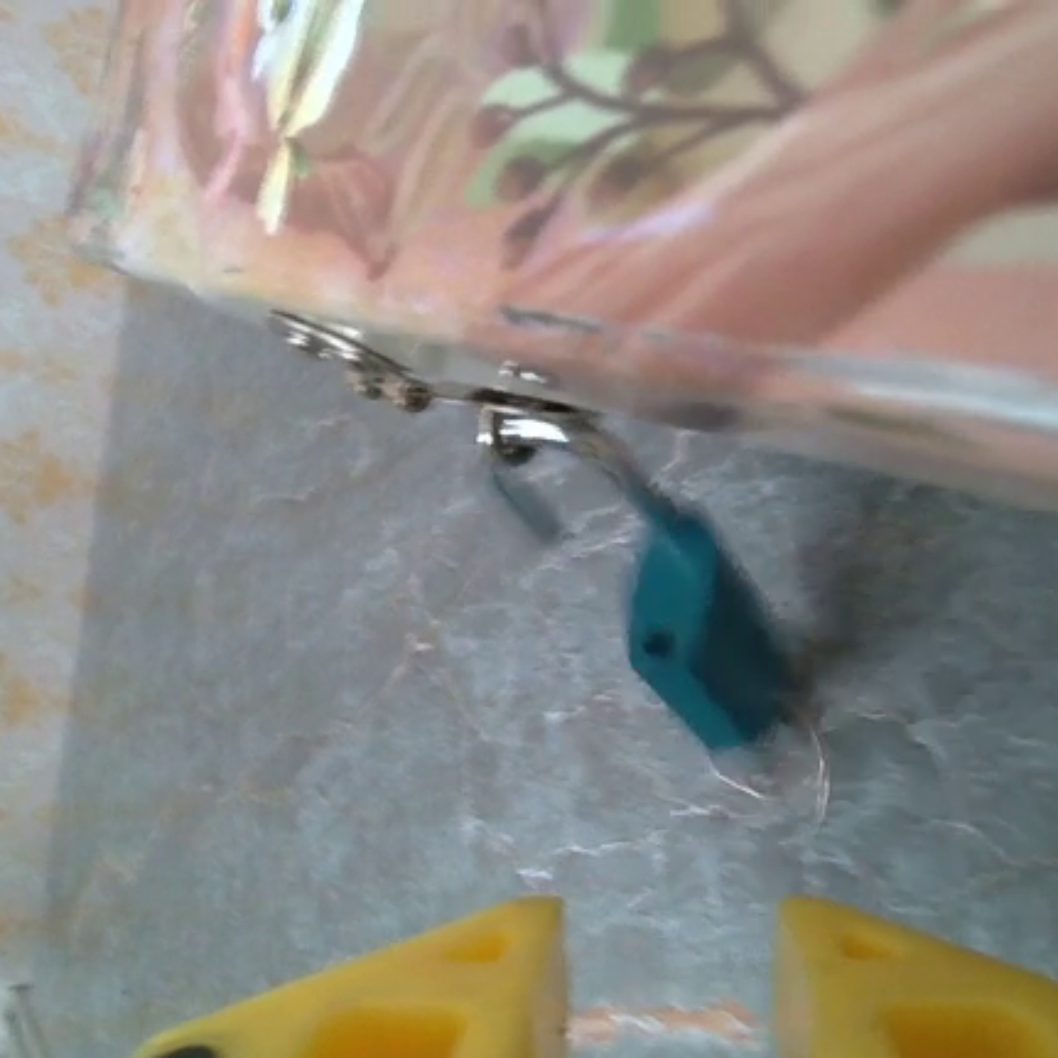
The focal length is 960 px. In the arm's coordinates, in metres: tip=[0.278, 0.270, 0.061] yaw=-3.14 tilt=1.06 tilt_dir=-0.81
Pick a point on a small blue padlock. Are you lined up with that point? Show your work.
Small blue padlock: at (705, 651)
Where the gripper would land, going straight down: (947, 911)
Offset right in the image ≈ -0.018 m
Offset up in the image ≈ 0.033 m
Image right, in the arm's axes = (cos(yaw), sin(yaw)) = (cos(-3.14), sin(-3.14)) = (-1.000, -0.002)
Image up, in the arm's axes = (-sin(yaw), cos(yaw)) = (0.002, -1.000)
Move = offset right × image right + offset up × image up = -0.018 × (-1.000, -0.002) + 0.033 × (0.002, -1.000) = (0.018, -0.033) m
Goal = tip + move = (0.278, 0.270) + (0.018, -0.033) = (0.296, 0.237) m
Length of the move = √(0.018² + (-0.033)²) = 0.038 m
Lined up (within 0.02 m)? 0.038 ≥ 0.02, so no
